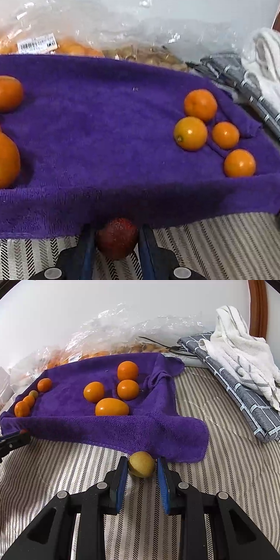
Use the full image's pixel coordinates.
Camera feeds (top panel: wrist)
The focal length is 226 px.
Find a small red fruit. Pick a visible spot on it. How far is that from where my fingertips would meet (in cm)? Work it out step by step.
Where the fingertips would meet: pixel (115, 230), depth ≈ 13.1 cm
Small red fruit: pixel (117, 236), depth ≈ 11.2 cm
Ahead = object depth − fingertip depth = 11.2 − 13.1 = -1.9 cm
Right of the fingertips ≈ 0.1 cm
Down from the fingertips ≈ -0.2 cm
Straight-line distance = √(ahead² + right² + down²) = √((-1.9)² + 0.1² + (-0.2)²) = 1.9 cm
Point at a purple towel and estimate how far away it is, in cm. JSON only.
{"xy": [91, 139], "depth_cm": 19.5}
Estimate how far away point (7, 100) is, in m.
0.183
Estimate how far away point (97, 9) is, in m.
0.300
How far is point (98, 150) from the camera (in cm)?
18.7
